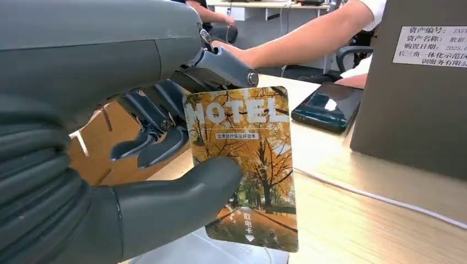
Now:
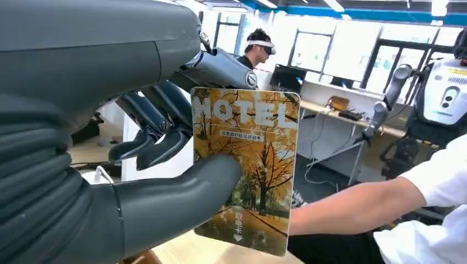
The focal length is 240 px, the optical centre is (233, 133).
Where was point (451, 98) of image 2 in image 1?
out of view
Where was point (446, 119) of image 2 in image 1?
out of view
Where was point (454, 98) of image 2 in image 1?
out of view
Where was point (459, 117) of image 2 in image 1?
out of view
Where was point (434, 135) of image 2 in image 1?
out of view
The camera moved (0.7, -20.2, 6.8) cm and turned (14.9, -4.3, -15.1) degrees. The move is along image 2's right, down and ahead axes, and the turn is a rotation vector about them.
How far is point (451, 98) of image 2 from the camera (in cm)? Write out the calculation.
In image 1: out of view, so can't triangulate
Estimated depth ≈ 133.4 cm
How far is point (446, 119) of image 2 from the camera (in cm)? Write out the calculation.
In image 1: out of view, so can't triangulate
Estimated depth ≈ 135.6 cm
